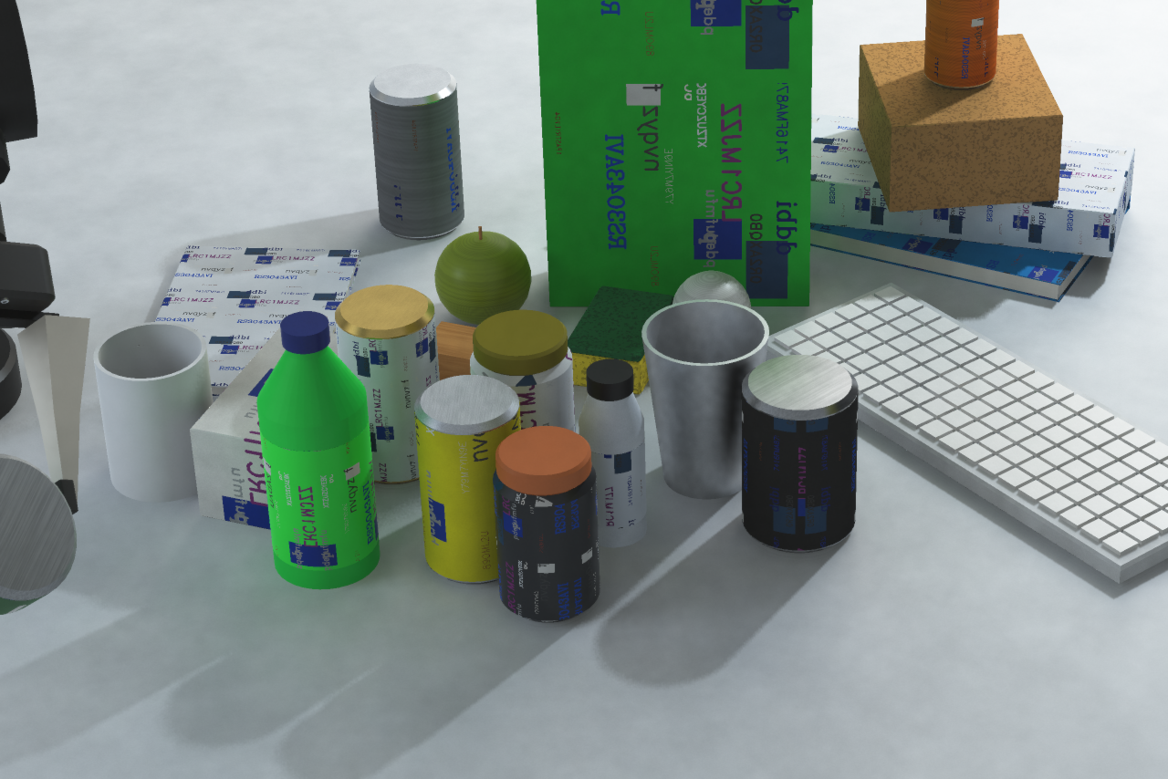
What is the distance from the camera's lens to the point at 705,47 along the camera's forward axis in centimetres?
204.0

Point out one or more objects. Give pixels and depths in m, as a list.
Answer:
- can [390, 368]: 1.917 m

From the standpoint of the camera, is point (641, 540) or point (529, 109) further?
point (529, 109)

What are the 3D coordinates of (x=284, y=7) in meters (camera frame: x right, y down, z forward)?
(-0.268, -0.341, 2.615)

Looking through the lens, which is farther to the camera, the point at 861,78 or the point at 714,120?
the point at 861,78

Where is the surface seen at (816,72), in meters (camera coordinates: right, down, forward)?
(0.196, -0.268, 2.472)

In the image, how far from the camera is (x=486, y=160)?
2.36 meters

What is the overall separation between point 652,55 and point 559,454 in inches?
14.87

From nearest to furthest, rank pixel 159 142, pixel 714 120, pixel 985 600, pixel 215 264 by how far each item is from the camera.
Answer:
pixel 985 600, pixel 714 120, pixel 215 264, pixel 159 142

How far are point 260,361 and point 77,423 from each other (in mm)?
317

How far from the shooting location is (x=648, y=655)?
1804mm

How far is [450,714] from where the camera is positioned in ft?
5.78

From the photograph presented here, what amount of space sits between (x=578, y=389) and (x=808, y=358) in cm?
23.6

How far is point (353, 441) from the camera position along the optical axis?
5.994 feet

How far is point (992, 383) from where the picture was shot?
6.635ft

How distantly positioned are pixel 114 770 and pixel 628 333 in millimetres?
526

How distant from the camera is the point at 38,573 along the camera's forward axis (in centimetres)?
160.3

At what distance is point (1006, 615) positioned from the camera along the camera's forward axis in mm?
1827
